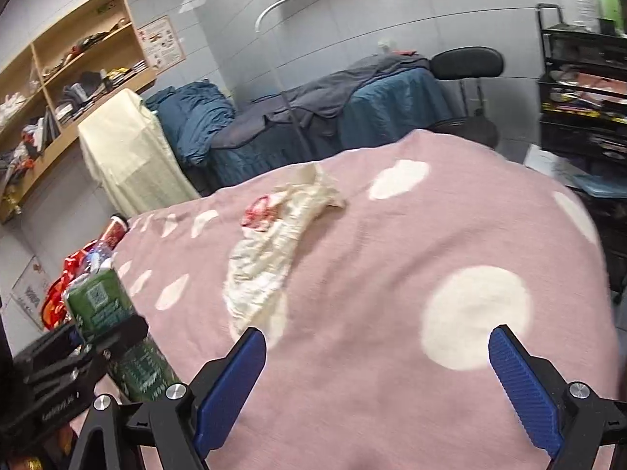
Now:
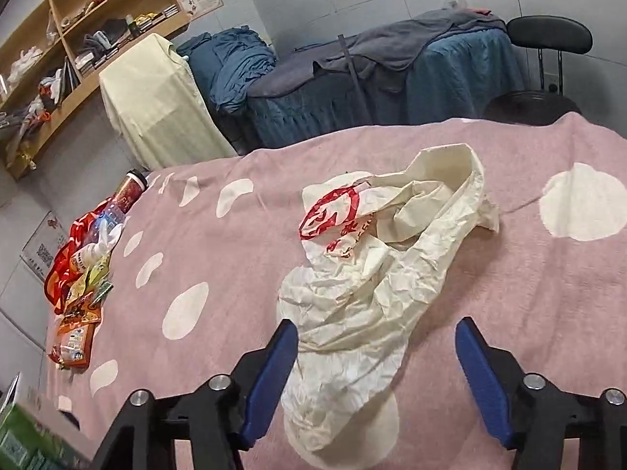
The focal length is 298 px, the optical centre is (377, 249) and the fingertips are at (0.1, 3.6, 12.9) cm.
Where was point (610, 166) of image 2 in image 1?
[426, 157]
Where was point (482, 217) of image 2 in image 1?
[328, 198]
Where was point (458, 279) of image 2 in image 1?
[318, 232]
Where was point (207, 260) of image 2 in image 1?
[186, 262]
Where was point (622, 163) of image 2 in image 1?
[436, 153]
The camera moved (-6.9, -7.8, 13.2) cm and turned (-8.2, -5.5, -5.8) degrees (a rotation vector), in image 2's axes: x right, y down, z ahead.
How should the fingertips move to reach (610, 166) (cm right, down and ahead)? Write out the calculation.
In image 1: (426, 157)
Lens distortion: too large to triangulate
Estimated depth ≈ 15.3 cm
Right of the camera ≈ 16.2 cm
Down from the camera ≈ -5.7 cm
Offset = (right, down, depth) - fingertips = (16.2, -5.7, 15.3) - (0.1, 3.6, 12.9) = (16.1, -9.3, 2.4) cm
If I closed now, would that point be between the fingertips? no
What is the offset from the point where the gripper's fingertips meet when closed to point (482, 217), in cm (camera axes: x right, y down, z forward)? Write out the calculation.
In image 1: (328, 198)
Lens distortion: small
Corrected for the turn = (328, 198) rotated by (8.2, 5.5, 5.8) degrees = (363, 150)
Parallax in x = 363 - 482 = -119 px
Pixels from centre = 363 - 377 = -14 px
Depth = (focal length × move right - pixels from centre × move ahead) / parallax = (298 × (-6.9) - (-14) × 13.2) / (-119) = (-2056.2 - (-184.8)) / (-119) = -1871.4 / (-119) = 15.7 cm
Right of the camera ≈ 5.9 cm
Down from the camera ≈ -1.8 cm
Offset = (right, down, depth) - fingertips = (5.9, -1.8, 15.7) - (0.1, 3.6, 12.9) = (5.8, -5.4, 2.8) cm
If I closed now, would that point be between the fingertips? no
